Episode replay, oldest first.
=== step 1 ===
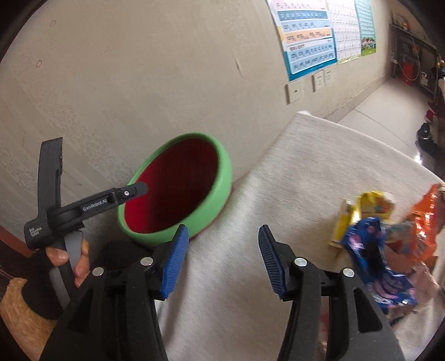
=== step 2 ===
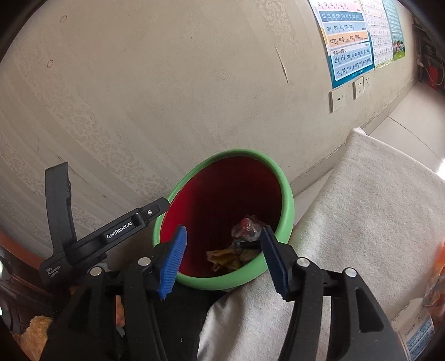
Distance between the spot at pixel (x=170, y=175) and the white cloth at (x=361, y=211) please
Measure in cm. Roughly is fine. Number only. 43
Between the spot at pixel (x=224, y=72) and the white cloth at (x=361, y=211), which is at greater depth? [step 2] spot at pixel (x=224, y=72)
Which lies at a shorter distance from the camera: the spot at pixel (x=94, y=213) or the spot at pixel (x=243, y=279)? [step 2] spot at pixel (x=243, y=279)
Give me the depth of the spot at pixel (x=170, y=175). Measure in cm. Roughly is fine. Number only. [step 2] 44
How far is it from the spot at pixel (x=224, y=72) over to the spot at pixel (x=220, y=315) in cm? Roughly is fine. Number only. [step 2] 44
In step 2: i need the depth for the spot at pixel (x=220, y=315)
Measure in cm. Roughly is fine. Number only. 18
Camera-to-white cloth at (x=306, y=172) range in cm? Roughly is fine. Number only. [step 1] 24
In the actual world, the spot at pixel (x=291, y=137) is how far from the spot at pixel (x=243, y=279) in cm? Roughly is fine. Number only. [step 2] 46
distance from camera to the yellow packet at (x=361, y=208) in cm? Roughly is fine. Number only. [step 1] 15
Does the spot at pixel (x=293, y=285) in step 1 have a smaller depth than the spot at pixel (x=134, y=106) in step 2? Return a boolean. true
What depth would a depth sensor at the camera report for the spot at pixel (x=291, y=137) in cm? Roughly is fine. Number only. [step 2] 50
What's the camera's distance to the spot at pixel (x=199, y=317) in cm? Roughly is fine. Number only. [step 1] 18
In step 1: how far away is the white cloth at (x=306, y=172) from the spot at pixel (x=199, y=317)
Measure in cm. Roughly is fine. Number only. 26
